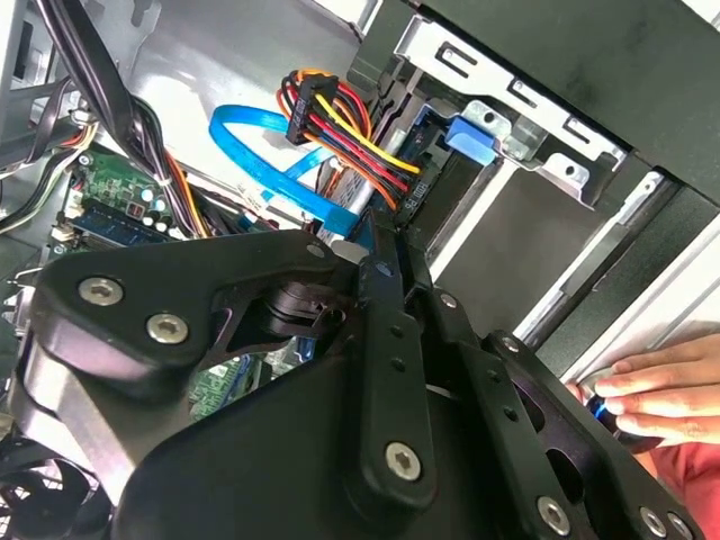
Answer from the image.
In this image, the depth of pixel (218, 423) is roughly 6.6 centimetres.
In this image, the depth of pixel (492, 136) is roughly 15.0 centimetres.
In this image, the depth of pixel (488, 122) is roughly 14.7 centimetres.
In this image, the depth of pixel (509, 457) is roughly 7.4 centimetres.
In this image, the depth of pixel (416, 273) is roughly 13.8 centimetres.
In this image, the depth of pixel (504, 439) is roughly 7.8 centimetres.
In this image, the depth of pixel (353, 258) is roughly 12.8 centimetres.
